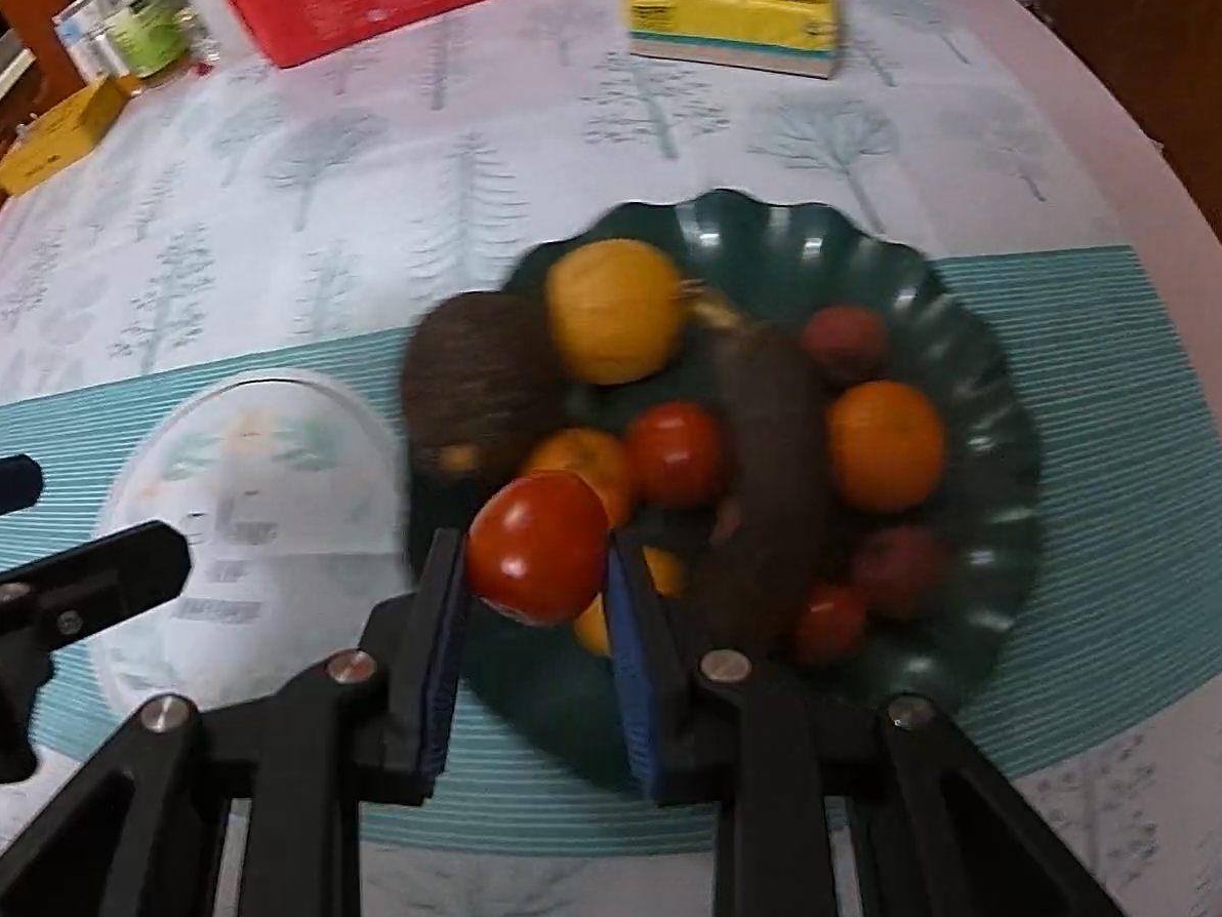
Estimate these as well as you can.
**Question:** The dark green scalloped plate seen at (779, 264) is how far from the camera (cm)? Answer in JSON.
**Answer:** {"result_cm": 25.2}

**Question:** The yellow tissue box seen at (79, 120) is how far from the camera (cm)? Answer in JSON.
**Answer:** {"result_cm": 51.0}

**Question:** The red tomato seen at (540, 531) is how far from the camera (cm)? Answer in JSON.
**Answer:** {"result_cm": 10.9}

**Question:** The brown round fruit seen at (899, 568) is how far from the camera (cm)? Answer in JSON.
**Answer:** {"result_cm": 16.7}

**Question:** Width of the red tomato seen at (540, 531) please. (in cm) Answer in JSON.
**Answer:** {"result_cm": 2.6}

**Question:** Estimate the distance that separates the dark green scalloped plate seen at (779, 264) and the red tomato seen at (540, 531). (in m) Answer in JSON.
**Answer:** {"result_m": 0.193}

